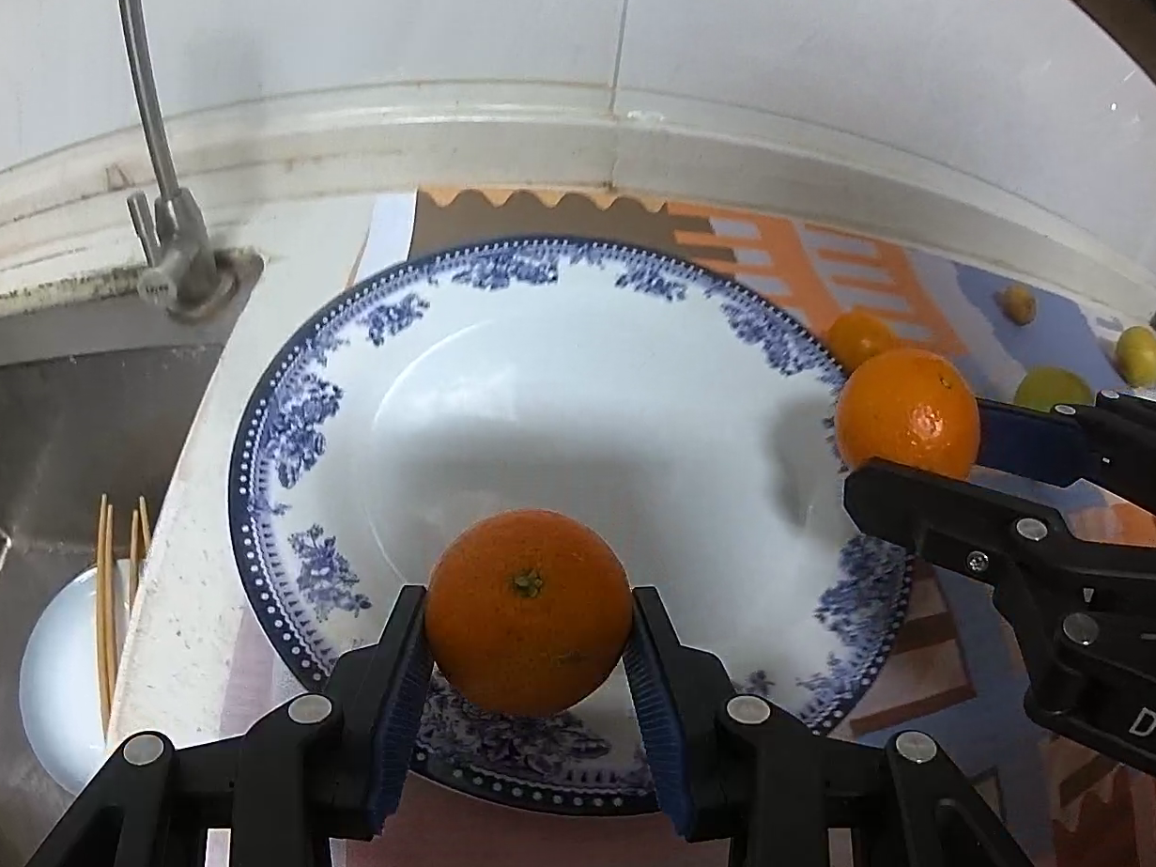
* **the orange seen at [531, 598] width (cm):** 3.8
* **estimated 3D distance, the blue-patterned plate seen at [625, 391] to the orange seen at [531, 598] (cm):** 11.8
